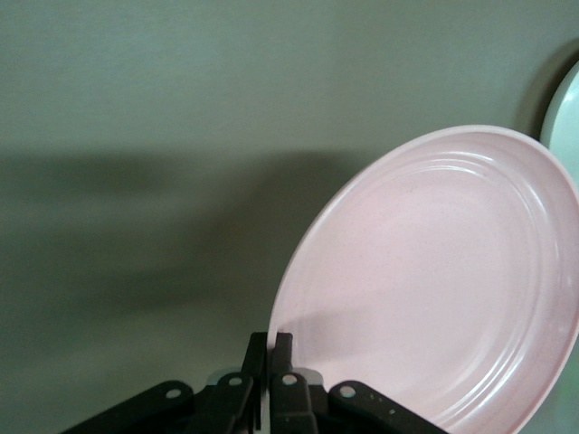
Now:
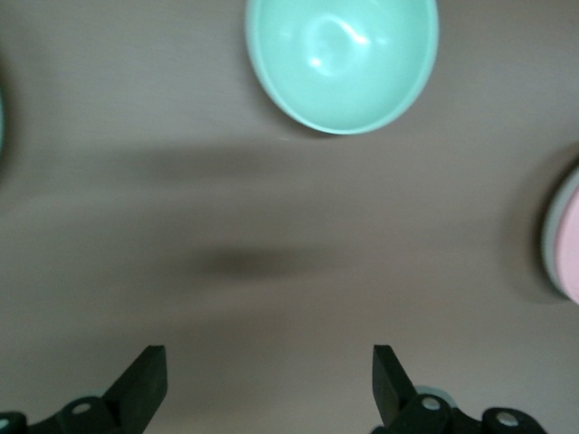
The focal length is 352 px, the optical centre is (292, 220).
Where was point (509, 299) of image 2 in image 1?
hidden
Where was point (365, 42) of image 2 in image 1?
out of view
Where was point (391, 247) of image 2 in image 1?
[414, 125]
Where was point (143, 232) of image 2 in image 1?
[141, 62]
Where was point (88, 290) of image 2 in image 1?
[58, 139]
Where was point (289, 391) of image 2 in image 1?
hidden
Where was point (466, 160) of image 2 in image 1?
[488, 35]
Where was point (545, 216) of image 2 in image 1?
[544, 112]
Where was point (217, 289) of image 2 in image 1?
[230, 156]
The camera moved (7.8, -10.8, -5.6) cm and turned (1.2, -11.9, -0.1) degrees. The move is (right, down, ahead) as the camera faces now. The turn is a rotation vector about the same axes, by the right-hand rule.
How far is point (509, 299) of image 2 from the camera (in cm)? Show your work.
Same point in image 1: hidden, so can't triangulate
Depth ≈ 40.2 cm
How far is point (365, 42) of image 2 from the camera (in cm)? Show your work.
Same point in image 1: out of view, so can't triangulate
Depth ≈ 27.1 cm
